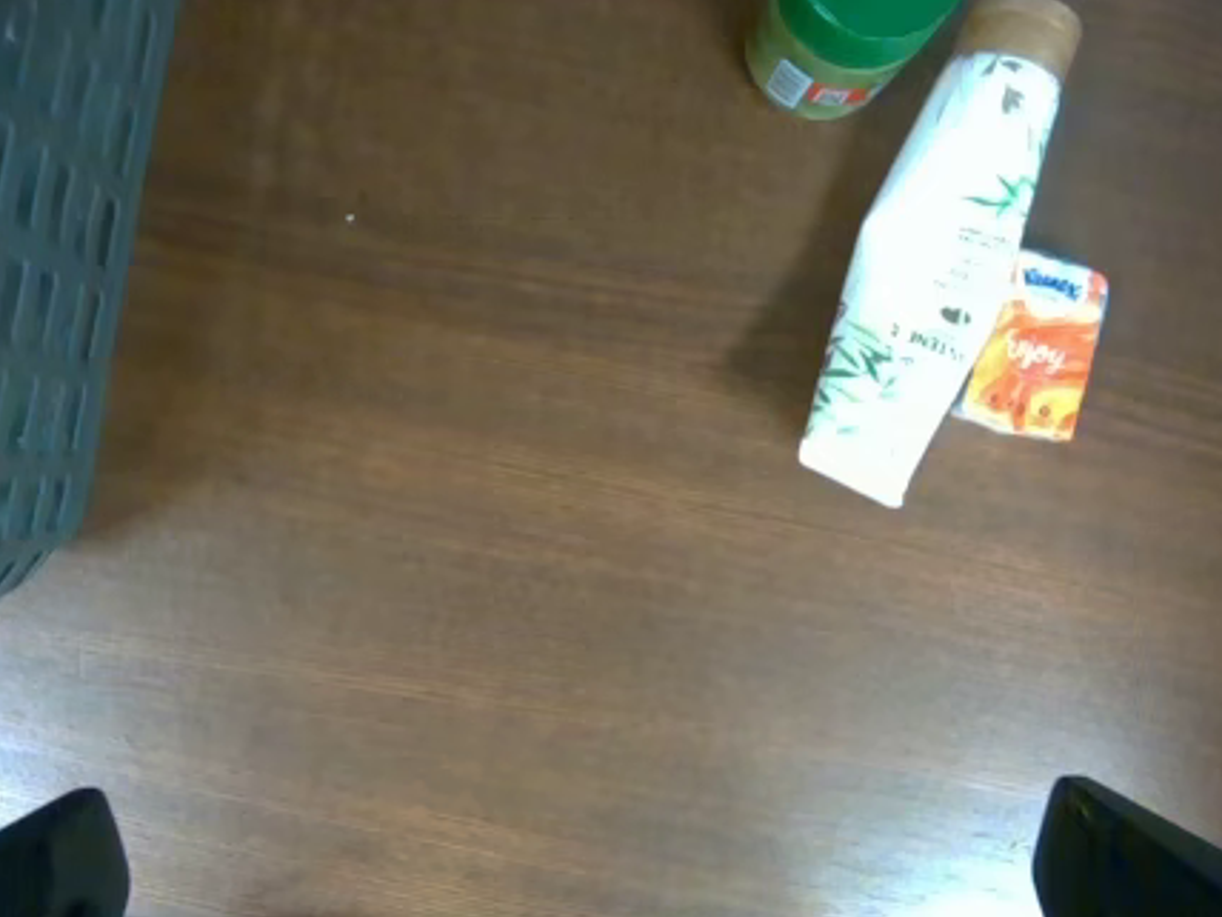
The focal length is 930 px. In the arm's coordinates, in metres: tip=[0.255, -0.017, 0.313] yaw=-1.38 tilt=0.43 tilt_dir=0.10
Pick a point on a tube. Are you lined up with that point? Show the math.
Tube: pixel (932, 272)
Spot straight below the gripper: (555, 564)
Offset right in the picture ≈ 0.157 m
Offset up in the picture ≈ 0.128 m
Picture right, in the arm's axes = (cos(yaw), sin(yaw)) = (cos(-1.38), sin(-1.38)) = (0.190, -0.982)
Picture up, in the arm's axes = (-sin(yaw), cos(yaw)) = (0.982, 0.190)
Move = offset right × picture right + offset up × picture up = 0.157 × (0.190, -0.982) + 0.128 × (0.982, 0.190) = (0.156, -0.130) m
Goal = tip + move = (0.255, -0.017) + (0.156, -0.130) = (0.411, -0.147) m
Length of the move = √(0.156² + (-0.130)²) = 0.203 m
Lined up (within 0.02 m)? 0.203 ≥ 0.02, so no
